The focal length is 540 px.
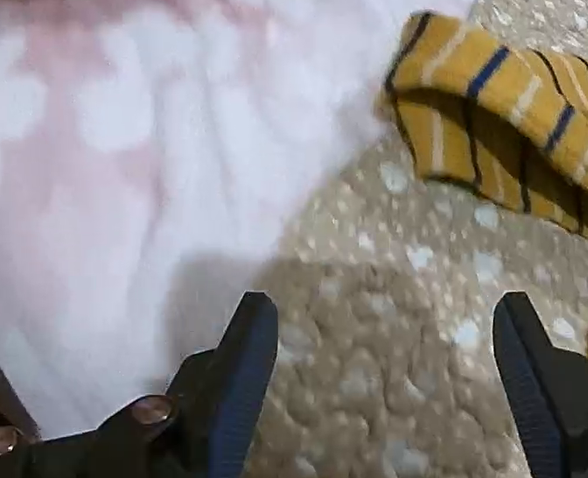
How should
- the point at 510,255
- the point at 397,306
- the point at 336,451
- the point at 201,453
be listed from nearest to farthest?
the point at 201,453 → the point at 336,451 → the point at 397,306 → the point at 510,255

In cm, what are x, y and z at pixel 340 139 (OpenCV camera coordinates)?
(2.2, -4.8, 25.6)

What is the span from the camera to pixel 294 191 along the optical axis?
231 mm

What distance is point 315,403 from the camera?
188mm

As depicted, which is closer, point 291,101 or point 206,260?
point 206,260

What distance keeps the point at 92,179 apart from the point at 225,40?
108 millimetres

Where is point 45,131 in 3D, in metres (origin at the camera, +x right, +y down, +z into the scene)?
(-0.104, -0.040, 0.202)

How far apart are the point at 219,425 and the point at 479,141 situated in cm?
21.4

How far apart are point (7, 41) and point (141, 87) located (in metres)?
0.071

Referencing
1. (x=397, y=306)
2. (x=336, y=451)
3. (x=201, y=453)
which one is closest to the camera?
(x=201, y=453)

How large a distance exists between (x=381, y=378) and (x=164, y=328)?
8.1 centimetres

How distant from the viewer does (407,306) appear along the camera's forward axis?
213 mm

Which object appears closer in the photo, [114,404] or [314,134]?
[114,404]

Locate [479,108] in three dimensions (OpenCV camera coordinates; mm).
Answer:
(94, -66, 257)

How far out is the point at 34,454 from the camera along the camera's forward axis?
0.261 ft

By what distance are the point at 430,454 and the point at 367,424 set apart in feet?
0.089

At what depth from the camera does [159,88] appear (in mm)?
232

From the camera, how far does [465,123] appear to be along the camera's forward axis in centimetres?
25.4

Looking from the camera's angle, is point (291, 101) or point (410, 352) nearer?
point (410, 352)

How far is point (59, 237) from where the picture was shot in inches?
7.52

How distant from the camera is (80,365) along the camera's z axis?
19.0 centimetres

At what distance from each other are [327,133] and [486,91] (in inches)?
3.10

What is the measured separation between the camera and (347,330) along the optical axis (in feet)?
0.664
